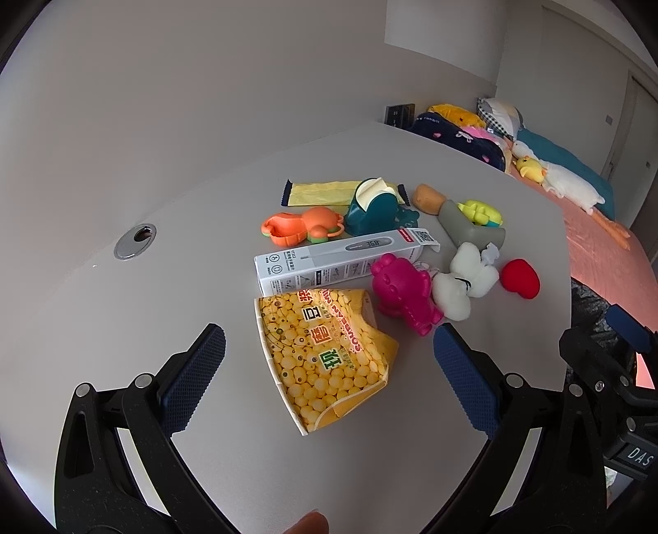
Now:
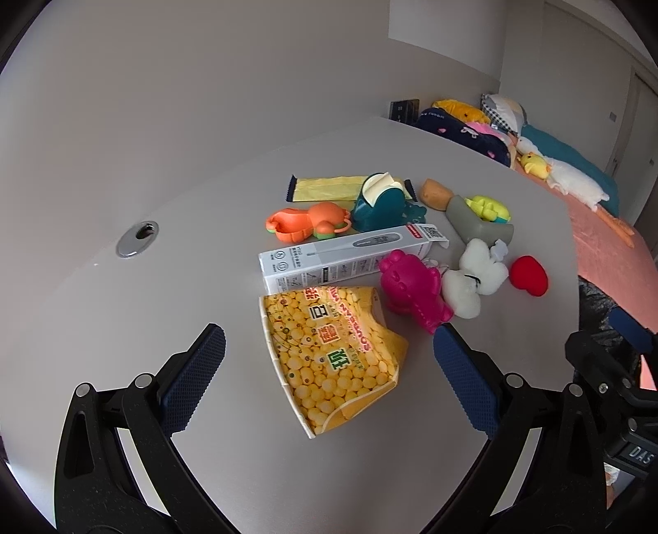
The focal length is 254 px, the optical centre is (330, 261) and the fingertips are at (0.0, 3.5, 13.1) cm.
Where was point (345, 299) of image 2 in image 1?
[337, 301]
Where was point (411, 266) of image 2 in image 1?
[402, 269]
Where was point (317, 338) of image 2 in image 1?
[310, 339]
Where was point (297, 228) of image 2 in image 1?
[292, 232]
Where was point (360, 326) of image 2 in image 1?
[351, 327]
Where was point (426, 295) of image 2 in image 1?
[416, 297]
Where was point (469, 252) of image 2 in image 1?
[460, 256]
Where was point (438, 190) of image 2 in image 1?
[431, 195]
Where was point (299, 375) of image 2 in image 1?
[292, 374]
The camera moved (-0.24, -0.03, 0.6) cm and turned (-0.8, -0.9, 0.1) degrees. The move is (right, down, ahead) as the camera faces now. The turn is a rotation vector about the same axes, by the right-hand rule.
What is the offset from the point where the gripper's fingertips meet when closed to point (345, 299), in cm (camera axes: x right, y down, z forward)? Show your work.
Match in image 1: (337, 301)
Lens distortion: small
Without the rotation = (337, 301) rotated by (0.8, 0.9, -0.1) degrees = (341, 297)
Parallax in x = 341 - 345 = -4 px, too small to triangulate
Depth ≈ 15.8 cm
Right of the camera = (x - centre x) · depth / focal length = (345 - 330) · 15.8 / 254 = 0.9 cm
Down from the camera = (y - centre y) · depth / focal length = (299 - 261) · 15.8 / 254 = 2.4 cm
Offset = (right, down, depth) - fingertips = (0.9, 2.4, 15.8) - (0.0, 3.5, 13.1) = (0.9, -1.1, 2.7) cm
Would the fingertips close on that exact spot? no
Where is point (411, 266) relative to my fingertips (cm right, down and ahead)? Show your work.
Match in image 1: (402, 269)
Lens distortion: small
Without the rotation = (402, 269) rotated by (0.8, 0.9, -0.1) degrees = (406, 265)
Parallax in x = 406 - 411 = -5 px, too small to triangulate
Depth ≈ 17.2 cm
Right of the camera ≈ 5.7 cm
Down from the camera ≈ 0.3 cm
Offset = (right, down, depth) - fingertips = (5.7, 0.3, 17.2) - (0.0, 3.5, 13.1) = (5.7, -3.2, 4.1) cm
Would the fingertips close on that exact spot? no
